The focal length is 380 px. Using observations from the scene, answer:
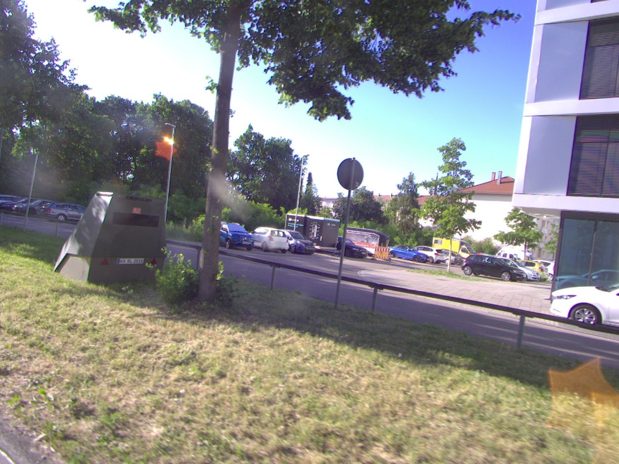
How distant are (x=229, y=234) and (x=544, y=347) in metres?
18.6

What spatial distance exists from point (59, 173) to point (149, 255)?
62797mm

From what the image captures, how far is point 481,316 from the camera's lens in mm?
9976

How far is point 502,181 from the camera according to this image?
238 ft

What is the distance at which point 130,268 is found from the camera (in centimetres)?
748

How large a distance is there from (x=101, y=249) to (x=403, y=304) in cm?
710

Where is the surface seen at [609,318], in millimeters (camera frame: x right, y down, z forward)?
(7624, 2105, 9565)

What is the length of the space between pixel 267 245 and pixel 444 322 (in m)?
17.4

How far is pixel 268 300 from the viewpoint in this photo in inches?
295

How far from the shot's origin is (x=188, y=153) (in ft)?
214

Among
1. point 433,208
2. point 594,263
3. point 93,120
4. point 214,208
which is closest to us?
point 214,208

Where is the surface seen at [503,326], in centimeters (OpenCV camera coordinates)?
(450, 211, 875)

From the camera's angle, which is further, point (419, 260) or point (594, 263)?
point (419, 260)

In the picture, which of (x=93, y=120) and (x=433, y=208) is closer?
(x=433, y=208)

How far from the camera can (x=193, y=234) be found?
26.2 metres

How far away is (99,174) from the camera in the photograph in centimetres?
6909

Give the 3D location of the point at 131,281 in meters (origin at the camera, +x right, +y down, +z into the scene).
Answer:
(-3.52, 0.95, 7.59)

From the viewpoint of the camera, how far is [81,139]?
6215 centimetres

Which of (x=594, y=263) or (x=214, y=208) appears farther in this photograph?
(x=594, y=263)

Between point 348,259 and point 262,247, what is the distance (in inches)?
274

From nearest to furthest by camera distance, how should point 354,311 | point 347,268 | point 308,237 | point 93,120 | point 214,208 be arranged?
point 214,208 → point 354,311 → point 347,268 → point 308,237 → point 93,120

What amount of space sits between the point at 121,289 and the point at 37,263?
311cm

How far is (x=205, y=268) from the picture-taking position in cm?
607
